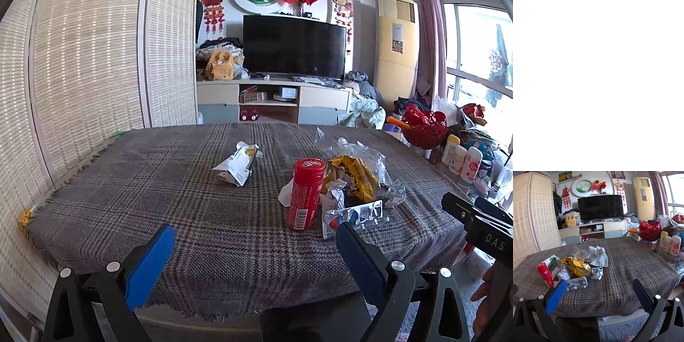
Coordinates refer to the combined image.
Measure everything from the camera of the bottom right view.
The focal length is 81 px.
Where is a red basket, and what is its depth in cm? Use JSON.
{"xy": [650, 230], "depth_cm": 43.9}
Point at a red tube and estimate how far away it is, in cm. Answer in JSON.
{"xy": [545, 273], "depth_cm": 20.4}
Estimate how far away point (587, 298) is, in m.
0.190
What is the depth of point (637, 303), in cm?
20.8
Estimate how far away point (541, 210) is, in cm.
69.3
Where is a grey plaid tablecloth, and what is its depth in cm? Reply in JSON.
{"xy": [632, 265], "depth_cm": 28.8}
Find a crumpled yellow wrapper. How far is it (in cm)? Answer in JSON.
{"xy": [576, 265], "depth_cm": 23.4}
